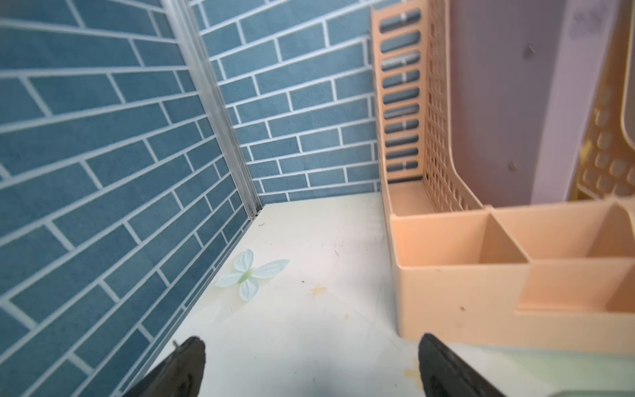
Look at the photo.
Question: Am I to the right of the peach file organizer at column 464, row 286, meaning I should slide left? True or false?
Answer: false

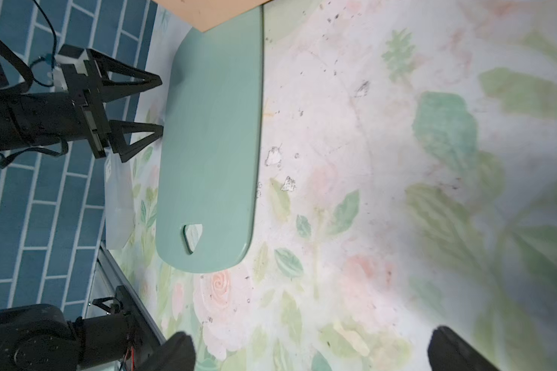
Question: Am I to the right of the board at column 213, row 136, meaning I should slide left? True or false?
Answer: true

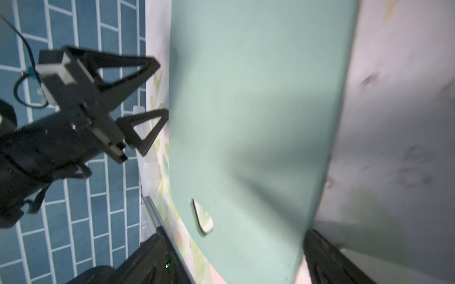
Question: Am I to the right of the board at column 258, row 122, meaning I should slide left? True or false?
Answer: false

